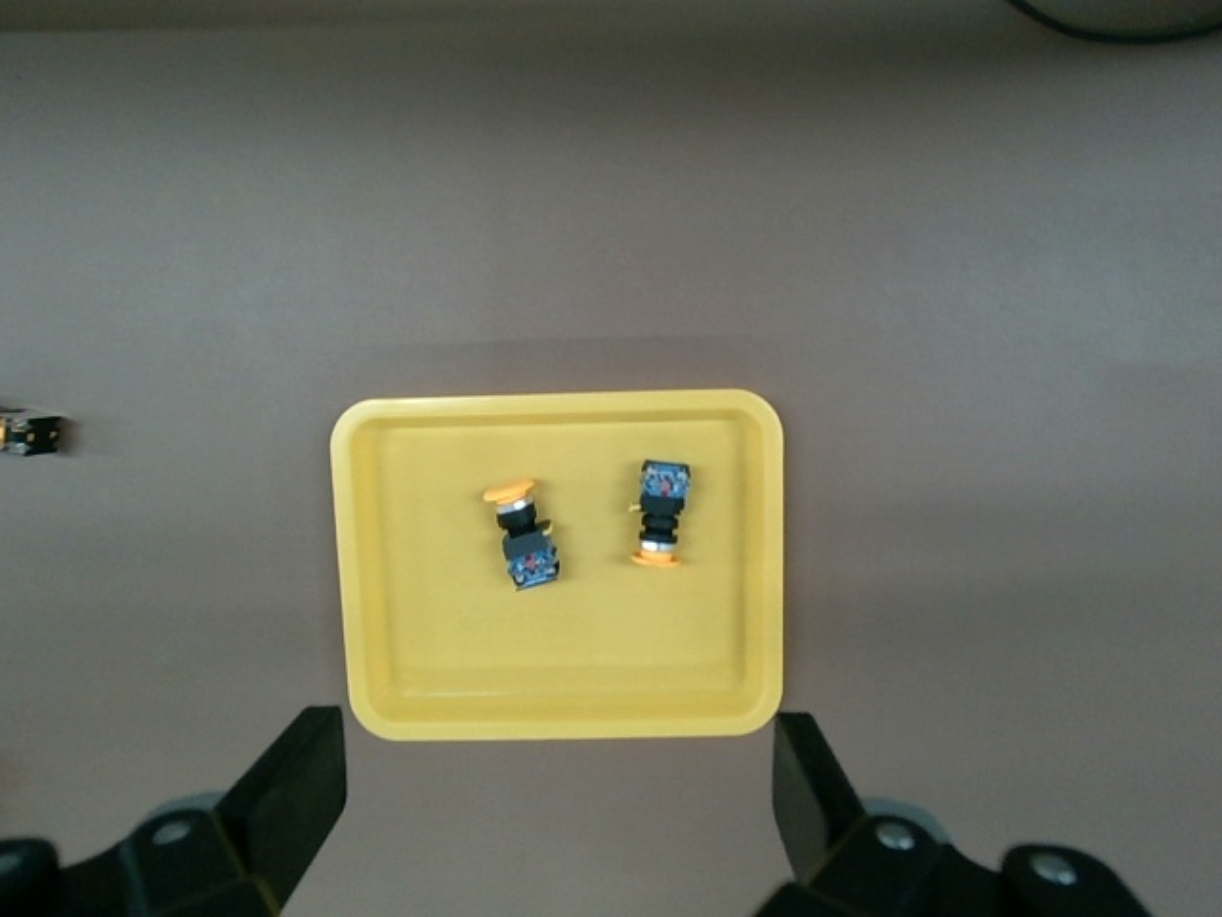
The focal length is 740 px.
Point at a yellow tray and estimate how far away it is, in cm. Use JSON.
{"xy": [621, 648], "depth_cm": 59.0}
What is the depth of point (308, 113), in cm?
54.8
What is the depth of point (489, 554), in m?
0.584
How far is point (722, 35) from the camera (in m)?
0.536
